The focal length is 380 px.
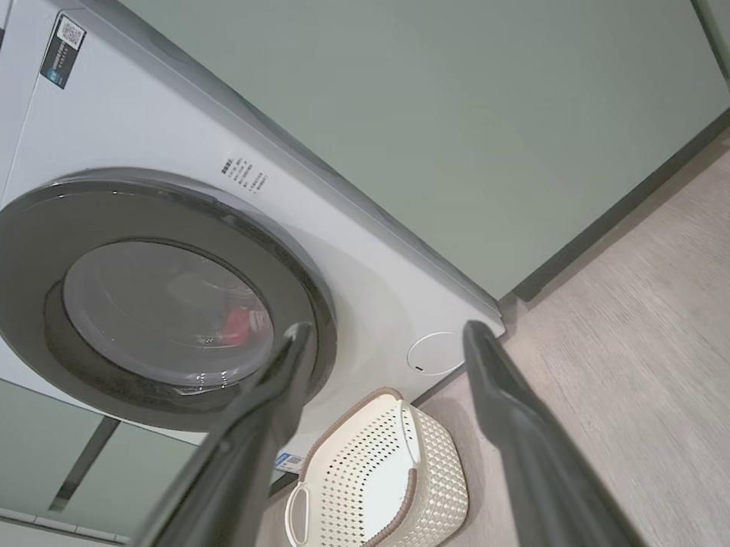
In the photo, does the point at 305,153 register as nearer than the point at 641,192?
Yes

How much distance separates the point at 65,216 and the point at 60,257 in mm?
82

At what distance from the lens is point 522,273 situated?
24.12 inches

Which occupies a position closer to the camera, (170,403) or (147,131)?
(147,131)

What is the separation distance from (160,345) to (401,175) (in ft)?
1.80

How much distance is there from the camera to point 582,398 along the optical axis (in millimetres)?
520

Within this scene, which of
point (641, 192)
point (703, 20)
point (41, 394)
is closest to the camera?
point (703, 20)

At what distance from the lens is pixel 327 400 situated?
0.74 m

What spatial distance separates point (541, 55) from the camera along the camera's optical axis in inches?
17.55

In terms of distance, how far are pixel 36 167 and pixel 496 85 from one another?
565mm

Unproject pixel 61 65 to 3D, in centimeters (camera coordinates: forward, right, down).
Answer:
(41.3, -32.1, -22.0)

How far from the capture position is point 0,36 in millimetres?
397

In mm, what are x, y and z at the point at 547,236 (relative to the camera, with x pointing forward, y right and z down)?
(578, 290, -58)

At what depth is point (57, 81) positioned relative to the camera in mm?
421

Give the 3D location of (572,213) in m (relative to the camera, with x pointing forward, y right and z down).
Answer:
(0.560, 0.319, -0.093)

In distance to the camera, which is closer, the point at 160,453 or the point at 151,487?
the point at 160,453

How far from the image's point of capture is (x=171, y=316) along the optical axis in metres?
0.67

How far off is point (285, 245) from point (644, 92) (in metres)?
0.51

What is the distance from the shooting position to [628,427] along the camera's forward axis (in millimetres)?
449

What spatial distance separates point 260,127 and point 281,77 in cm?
6.2

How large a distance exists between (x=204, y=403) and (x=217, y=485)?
719 millimetres

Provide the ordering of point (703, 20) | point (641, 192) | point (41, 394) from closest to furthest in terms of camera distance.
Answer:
point (703, 20), point (641, 192), point (41, 394)

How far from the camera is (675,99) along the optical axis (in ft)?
1.57
